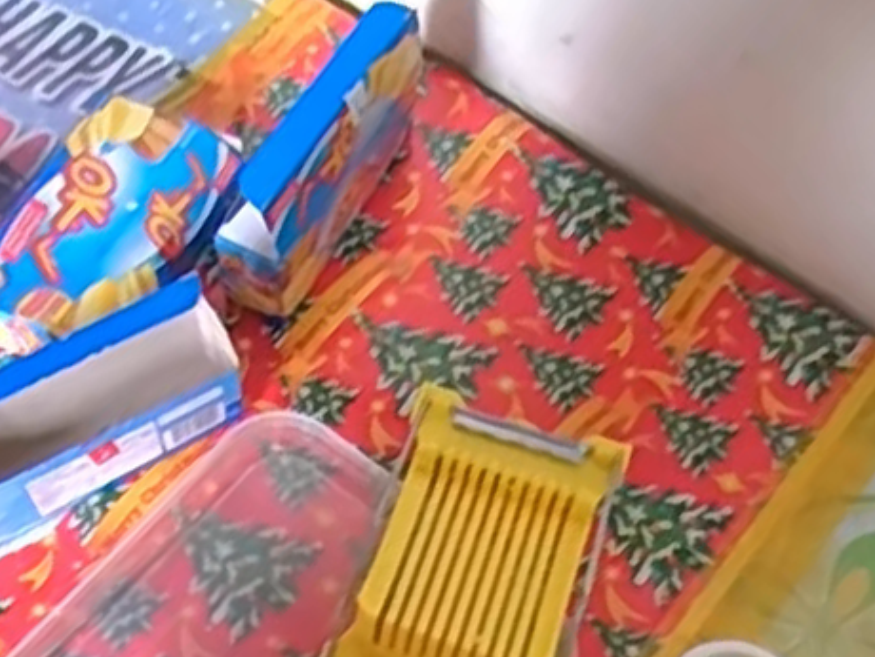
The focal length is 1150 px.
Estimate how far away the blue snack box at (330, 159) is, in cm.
70.1
